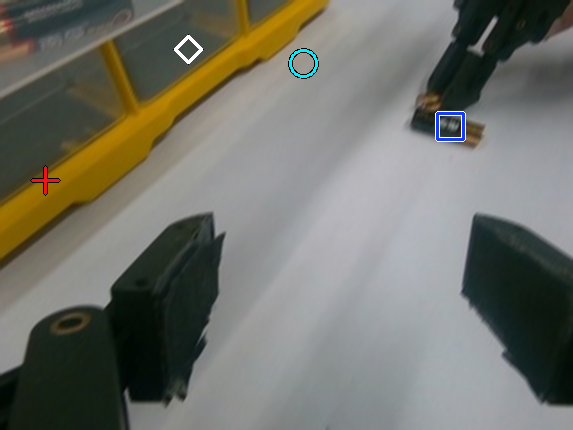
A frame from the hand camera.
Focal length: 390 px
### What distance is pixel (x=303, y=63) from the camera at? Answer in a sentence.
The image puts pixel (x=303, y=63) at a depth of 34.2 cm.

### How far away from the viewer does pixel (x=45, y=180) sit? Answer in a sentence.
Pixel (x=45, y=180) lies at roughly 22.3 cm from the camera.

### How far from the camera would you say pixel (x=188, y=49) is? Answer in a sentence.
From the viewpoint of this photo, pixel (x=188, y=49) is 27.5 cm away.

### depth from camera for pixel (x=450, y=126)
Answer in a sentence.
Looking through the camera, pixel (x=450, y=126) is about 26.4 cm away.

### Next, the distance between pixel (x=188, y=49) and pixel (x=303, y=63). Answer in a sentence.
Measured in 3D, the distance from pixel (x=188, y=49) to pixel (x=303, y=63) is 10.8 cm.

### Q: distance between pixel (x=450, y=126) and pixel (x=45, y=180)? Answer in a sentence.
The direct distance between pixel (x=450, y=126) and pixel (x=45, y=180) works out to 25.6 cm.

